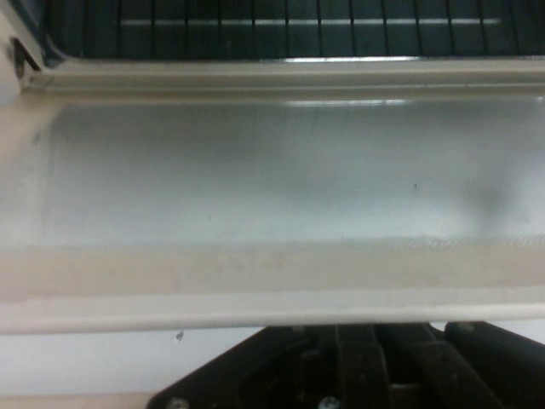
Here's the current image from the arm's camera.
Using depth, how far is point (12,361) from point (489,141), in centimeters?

37.4 cm

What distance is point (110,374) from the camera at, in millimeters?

346 mm

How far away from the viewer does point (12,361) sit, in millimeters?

346 mm

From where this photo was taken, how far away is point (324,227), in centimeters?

37.3 cm

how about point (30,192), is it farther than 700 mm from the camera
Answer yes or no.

no

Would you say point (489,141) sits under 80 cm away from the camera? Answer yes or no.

yes

